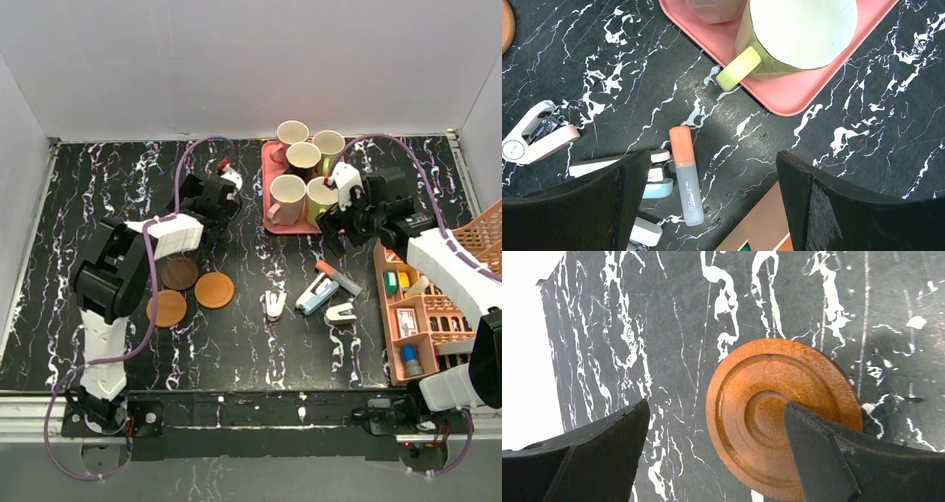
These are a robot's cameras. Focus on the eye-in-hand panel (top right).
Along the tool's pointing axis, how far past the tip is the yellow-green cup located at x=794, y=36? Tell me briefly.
Roughly 7.5 centimetres.
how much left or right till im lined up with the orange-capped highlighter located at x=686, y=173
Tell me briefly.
Close to 3.4 centimetres left.
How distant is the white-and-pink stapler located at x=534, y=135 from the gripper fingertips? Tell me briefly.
It measures 20.9 centimetres.
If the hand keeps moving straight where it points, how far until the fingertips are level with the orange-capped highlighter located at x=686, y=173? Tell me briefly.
4.4 centimetres or so.
